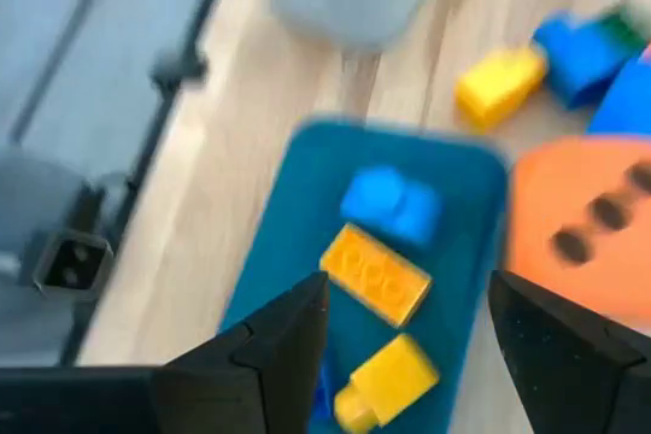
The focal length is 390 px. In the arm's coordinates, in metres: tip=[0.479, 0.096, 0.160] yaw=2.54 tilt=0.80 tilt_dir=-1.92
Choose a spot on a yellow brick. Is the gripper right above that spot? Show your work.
Yellow brick: at (387, 380)
Spot straight below the gripper: (447, 340)
Offset right in the picture ≈ -0.029 m
Offset up in the picture ≈ -0.023 m
Picture right, in the arm's axes = (cos(yaw), sin(yaw)) = (cos(2.54), sin(2.54)) = (-0.824, 0.566)
Picture up, in the arm's axes = (-sin(yaw), cos(yaw)) = (-0.566, -0.824)
Move = offset right × picture right + offset up × picture up = -0.029 × (-0.824, 0.566) + (-0.023) × (-0.566, -0.824) = (0.037, 0.003) m
Goal = tip + move = (0.479, 0.096) + (0.037, 0.003) = (0.516, 0.099) m
Distance to move = √(0.037² + 0.003²) = 0.037 m
Lined up (within 0.02 m)? 0.037 ≥ 0.02, so no
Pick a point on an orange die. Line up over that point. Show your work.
Orange die: at (610, 235)
Spot straight below the gripper: (447, 340)
Offset right in the picture ≈ 0.076 m
Offset up in the picture ≈ 0.032 m
Picture right, in the arm's axes = (cos(yaw), sin(yaw)) = (cos(2.54), sin(2.54)) = (-0.824, 0.566)
Picture up, in the arm's axes = (-sin(yaw), cos(yaw)) = (-0.566, -0.824)
Move = offset right × picture right + offset up × picture up = 0.076 × (-0.824, 0.566) + 0.032 × (-0.566, -0.824) = (-0.081, 0.017) m
Goal = tip + move = (0.479, 0.096) + (-0.081, 0.017) = (0.398, 0.113) m
Distance to move = √((-0.081)² + 0.017²) = 0.083 m
Lined up to begin with (within 0.02 m)? 0.083 ≥ 0.02, so no
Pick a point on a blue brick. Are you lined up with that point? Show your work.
Blue brick: at (391, 201)
Spot straight below the gripper: (447, 340)
Offset right in the picture ≈ -0.020 m
Offset up in the picture ≈ 0.069 m
Picture right, in the arm's axes = (cos(yaw), sin(yaw)) = (cos(2.54), sin(2.54)) = (-0.824, 0.566)
Picture up, in the arm's axes = (-sin(yaw), cos(yaw)) = (-0.566, -0.824)
Move = offset right × picture right + offset up × picture up = -0.020 × (-0.824, 0.566) + 0.069 × (-0.566, -0.824) = (-0.023, -0.068) m
Goal = tip + move = (0.479, 0.096) + (-0.023, -0.068) = (0.456, 0.028) m
Distance to move = √((-0.023)² + (-0.068)²) = 0.072 m
Lined up (within 0.02 m)? 0.072 ≥ 0.02, so no
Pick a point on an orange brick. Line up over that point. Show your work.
Orange brick: at (374, 274)
Spot straight below the gripper: (447, 340)
Offset right in the picture ≈ -0.038 m
Offset up in the picture ≈ 0.037 m
Picture right, in the arm's axes = (cos(yaw), sin(yaw)) = (cos(2.54), sin(2.54)) = (-0.824, 0.566)
Picture up, in the arm's axes = (-sin(yaw), cos(yaw)) = (-0.566, -0.824)
Move = offset right × picture right + offset up × picture up = -0.038 × (-0.824, 0.566) + 0.037 × (-0.566, -0.824) = (0.010, -0.052) m
Goal = tip + move = (0.479, 0.096) + (0.010, -0.052) = (0.489, 0.044) m
Distance to move = √(0.010² + (-0.052)²) = 0.053 m
Lined up to begin with (within 0.02 m)? 0.053 ≥ 0.02, so no
